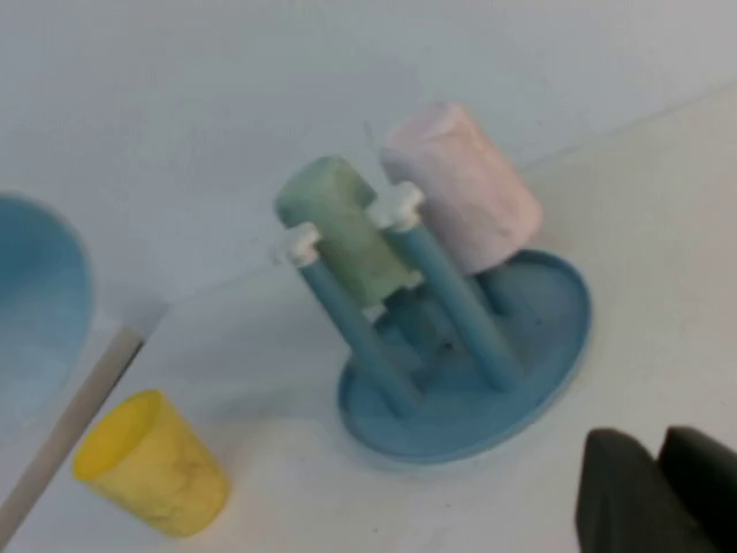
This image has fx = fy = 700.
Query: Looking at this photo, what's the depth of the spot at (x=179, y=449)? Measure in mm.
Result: 486 mm
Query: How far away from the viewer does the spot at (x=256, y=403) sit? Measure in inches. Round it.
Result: 23 in
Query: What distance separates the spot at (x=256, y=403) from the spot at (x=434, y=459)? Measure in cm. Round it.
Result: 22 cm
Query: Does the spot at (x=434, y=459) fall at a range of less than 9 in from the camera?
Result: no
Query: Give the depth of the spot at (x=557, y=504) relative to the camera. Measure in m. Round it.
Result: 0.35 m
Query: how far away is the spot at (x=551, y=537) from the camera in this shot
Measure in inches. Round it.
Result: 13 in
